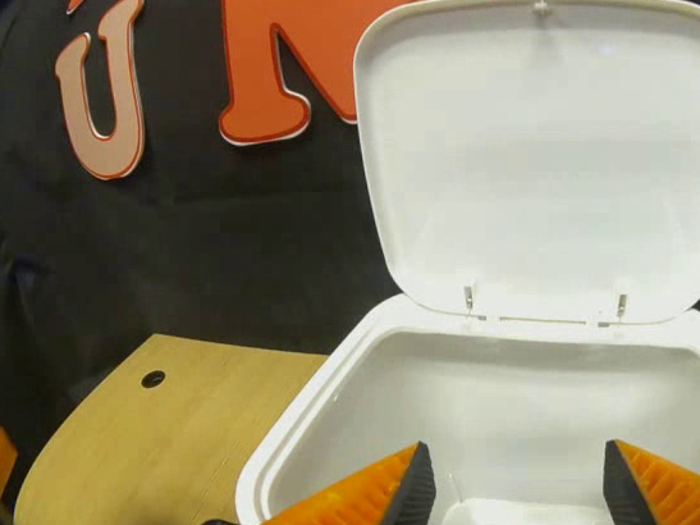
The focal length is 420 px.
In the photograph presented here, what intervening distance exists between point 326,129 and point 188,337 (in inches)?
24.26

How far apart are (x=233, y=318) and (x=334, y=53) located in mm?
499

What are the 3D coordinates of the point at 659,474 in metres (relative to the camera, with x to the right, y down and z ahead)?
(0.087, 0.077, 0.083)

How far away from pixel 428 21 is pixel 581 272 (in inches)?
6.47

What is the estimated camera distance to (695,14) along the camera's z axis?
92mm

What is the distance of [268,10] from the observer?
0.315 m

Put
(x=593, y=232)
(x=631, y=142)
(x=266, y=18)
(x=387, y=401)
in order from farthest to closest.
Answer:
(x=266, y=18) > (x=387, y=401) > (x=593, y=232) > (x=631, y=142)

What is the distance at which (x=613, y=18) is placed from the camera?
11.6 centimetres

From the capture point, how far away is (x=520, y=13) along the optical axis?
0.135m

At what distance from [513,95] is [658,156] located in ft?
0.243

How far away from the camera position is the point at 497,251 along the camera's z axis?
20.5cm

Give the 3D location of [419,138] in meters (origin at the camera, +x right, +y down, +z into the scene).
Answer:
(0.031, -0.069, 0.193)

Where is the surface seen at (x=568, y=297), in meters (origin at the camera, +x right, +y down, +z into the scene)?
(0.118, 0.022, 0.199)

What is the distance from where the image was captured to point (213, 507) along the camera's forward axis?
40.5 cm

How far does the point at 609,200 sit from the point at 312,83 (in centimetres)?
29.1

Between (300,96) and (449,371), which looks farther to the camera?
(300,96)

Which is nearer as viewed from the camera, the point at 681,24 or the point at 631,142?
the point at 681,24

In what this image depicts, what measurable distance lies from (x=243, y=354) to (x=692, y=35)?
775 mm

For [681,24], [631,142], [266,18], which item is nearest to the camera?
[681,24]

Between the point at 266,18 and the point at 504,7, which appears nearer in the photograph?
the point at 504,7

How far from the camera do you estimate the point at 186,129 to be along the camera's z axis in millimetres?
445

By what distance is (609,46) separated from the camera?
0.124 m

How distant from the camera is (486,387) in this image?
0.799 feet
